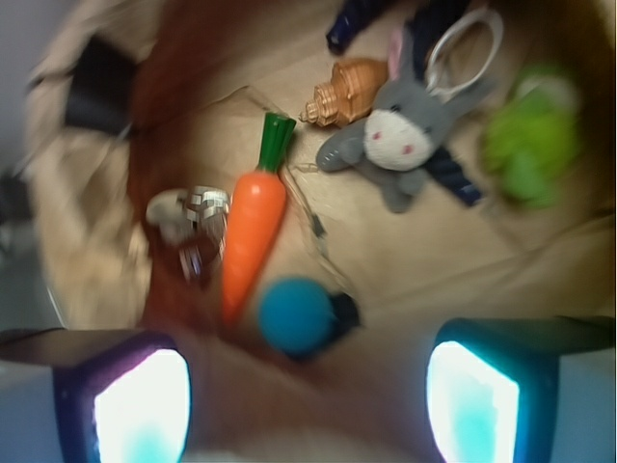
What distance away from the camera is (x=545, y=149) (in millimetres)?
133

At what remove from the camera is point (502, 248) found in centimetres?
15.9

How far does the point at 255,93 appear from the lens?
0.556 ft

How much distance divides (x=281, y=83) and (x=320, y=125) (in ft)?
0.10

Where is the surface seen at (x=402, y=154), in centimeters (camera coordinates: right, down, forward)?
(4.7, -3.5, 13.7)

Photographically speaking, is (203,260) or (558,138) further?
(203,260)

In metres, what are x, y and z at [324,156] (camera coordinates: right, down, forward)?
(0.016, -0.040, 0.160)

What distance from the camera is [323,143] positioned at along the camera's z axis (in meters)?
0.16

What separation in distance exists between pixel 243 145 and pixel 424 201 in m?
0.10

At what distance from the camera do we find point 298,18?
157 mm

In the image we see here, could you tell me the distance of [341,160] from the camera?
0.16 m

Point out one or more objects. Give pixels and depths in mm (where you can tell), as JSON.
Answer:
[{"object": "green plush", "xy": [528, 141], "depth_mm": 134}, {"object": "ball", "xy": [294, 315]}, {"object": "tan shell toy", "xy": [346, 89]}, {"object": "grey donkey plush", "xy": [400, 141], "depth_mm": 134}, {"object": "carrot", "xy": [252, 229], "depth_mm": 162}]

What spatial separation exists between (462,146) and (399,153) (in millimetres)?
44

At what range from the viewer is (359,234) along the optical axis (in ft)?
0.56

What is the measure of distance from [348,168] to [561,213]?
0.367 ft

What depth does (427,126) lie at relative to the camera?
13.2 cm
